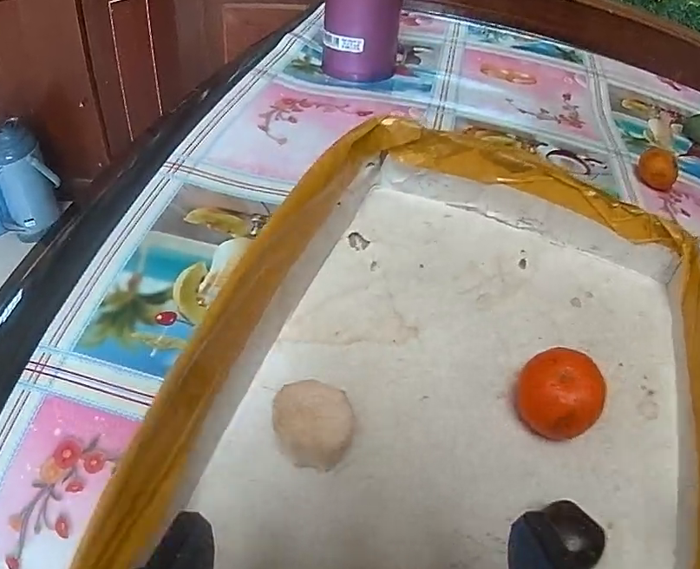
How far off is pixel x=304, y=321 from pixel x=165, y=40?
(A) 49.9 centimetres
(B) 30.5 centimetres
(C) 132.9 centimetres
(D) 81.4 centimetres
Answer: (C) 132.9 centimetres
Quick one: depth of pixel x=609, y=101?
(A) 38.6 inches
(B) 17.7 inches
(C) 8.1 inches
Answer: (B) 17.7 inches
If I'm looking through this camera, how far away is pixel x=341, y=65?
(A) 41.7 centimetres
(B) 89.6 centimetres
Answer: (A) 41.7 centimetres
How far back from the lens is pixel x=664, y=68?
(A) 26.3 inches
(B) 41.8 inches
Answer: (B) 41.8 inches
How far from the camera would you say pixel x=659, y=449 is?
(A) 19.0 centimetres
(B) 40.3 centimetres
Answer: (A) 19.0 centimetres
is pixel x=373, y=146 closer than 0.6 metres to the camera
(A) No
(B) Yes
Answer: (B) Yes
